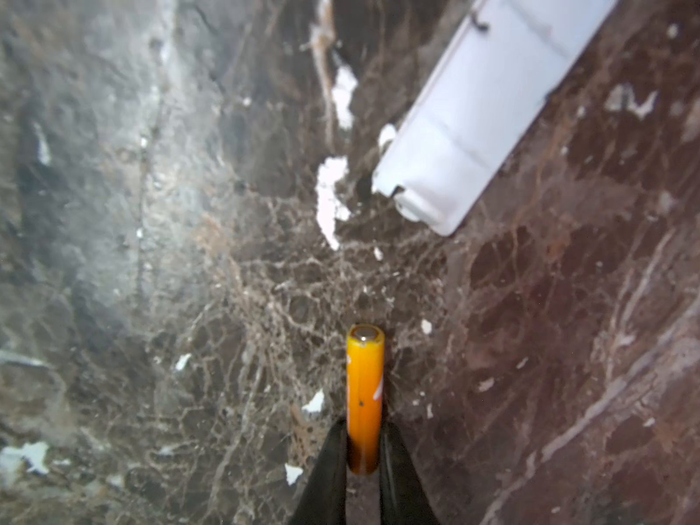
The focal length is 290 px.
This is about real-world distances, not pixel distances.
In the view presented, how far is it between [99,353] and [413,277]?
9.0 cm

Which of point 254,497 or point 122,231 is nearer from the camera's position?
point 122,231

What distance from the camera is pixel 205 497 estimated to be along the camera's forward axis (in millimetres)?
100

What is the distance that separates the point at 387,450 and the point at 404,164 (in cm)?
6.9

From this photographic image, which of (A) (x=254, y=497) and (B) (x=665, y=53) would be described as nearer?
(B) (x=665, y=53)

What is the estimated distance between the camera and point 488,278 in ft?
0.269

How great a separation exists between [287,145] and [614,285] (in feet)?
0.325

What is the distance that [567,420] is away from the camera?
9.7cm

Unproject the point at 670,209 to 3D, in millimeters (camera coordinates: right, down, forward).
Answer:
(88, -14, 78)

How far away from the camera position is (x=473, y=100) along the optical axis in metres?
0.068

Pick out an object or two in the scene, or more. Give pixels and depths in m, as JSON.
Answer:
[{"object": "marble tabletop", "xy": [581, 318], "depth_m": 0.086}, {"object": "slim orange battery", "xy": [365, 395], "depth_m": 0.080}]

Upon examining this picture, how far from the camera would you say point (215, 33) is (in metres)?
0.065

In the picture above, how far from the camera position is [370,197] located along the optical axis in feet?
0.246

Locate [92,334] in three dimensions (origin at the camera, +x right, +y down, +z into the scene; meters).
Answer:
(-0.070, 0.019, 0.083)

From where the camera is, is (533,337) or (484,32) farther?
(533,337)

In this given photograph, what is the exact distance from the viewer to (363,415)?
82mm

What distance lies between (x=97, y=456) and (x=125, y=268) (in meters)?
0.062

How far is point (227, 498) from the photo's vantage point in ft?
0.330
